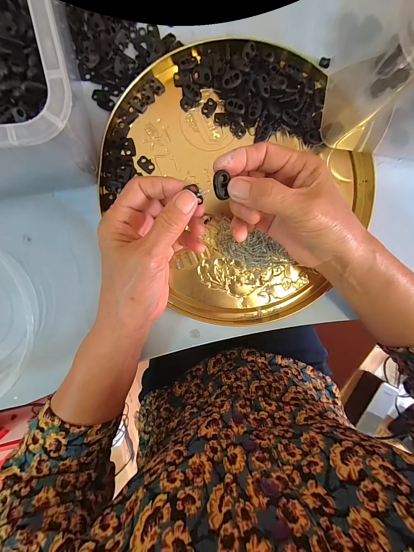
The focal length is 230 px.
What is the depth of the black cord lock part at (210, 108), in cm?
25.2
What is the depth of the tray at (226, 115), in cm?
25.4
